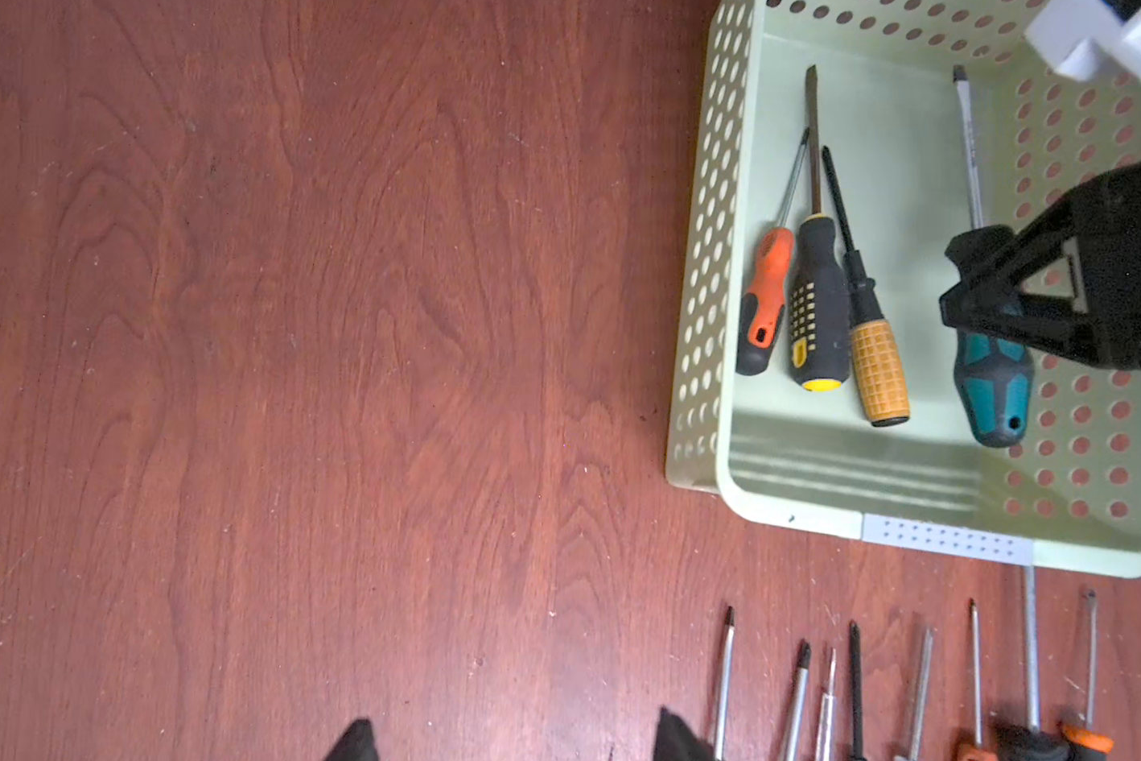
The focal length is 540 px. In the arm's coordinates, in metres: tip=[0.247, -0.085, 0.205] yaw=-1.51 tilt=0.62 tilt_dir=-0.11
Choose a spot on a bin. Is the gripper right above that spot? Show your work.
Bin: at (1096, 555)
Going straight down, the gripper lands at: (479, 574)
Gap right in the image: about 0.266 m
Gap up in the image: about 0.015 m
Image right, in the arm's axes = (cos(yaw), sin(yaw)) = (cos(-1.51), sin(-1.51)) = (0.061, -0.998)
Image up, in the arm's axes = (-sin(yaw), cos(yaw)) = (0.998, 0.061)
Move = gap right * image right + gap up * image up = 0.266 * (0.061, -0.998) + 0.015 * (0.998, 0.061) = (0.031, -0.265) m
Target = tip + move = (0.247, -0.085) + (0.031, -0.265) = (0.278, -0.350) m
Distance to move = sqrt(0.031^2 + (-0.265)^2) = 0.267 m
Lined up (within 0.02 m)? 0.267 >= 0.02, so no
